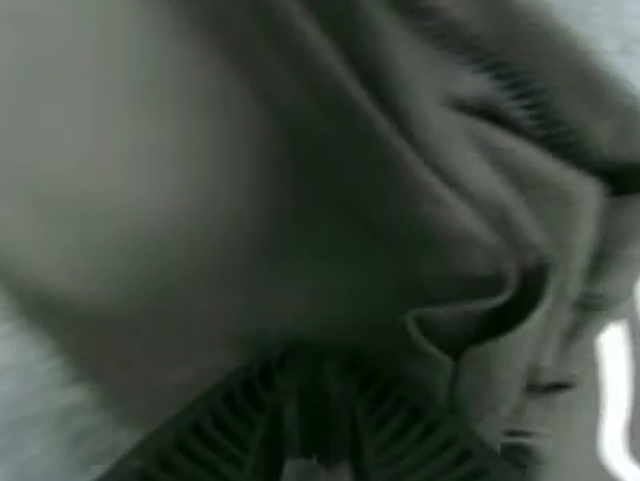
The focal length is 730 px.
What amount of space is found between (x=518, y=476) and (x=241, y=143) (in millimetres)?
77

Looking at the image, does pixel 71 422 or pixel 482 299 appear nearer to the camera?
pixel 482 299

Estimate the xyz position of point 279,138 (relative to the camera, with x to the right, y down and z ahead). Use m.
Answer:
(-0.007, -0.019, 0.136)

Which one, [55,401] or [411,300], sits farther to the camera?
[55,401]

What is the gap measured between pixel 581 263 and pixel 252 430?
0.220 feet

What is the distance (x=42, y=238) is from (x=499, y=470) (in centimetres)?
9.3

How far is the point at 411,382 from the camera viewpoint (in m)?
0.12

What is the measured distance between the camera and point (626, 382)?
5.23 inches

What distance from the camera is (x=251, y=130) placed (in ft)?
0.45

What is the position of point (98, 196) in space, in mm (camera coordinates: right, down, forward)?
(-41, -8, 139)

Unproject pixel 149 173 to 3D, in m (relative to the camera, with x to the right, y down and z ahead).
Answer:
(-0.031, -0.012, 0.138)

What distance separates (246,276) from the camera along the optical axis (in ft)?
0.44

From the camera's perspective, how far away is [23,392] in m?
0.16

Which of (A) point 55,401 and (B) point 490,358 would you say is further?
(A) point 55,401

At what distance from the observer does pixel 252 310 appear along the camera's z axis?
0.441ft

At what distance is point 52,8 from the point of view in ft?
0.47

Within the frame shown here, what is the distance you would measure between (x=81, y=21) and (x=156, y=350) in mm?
64

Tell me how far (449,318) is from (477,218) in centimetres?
1.8

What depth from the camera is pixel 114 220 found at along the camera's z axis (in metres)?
0.14

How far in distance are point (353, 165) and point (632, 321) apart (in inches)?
2.39

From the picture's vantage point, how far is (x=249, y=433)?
4.17 inches
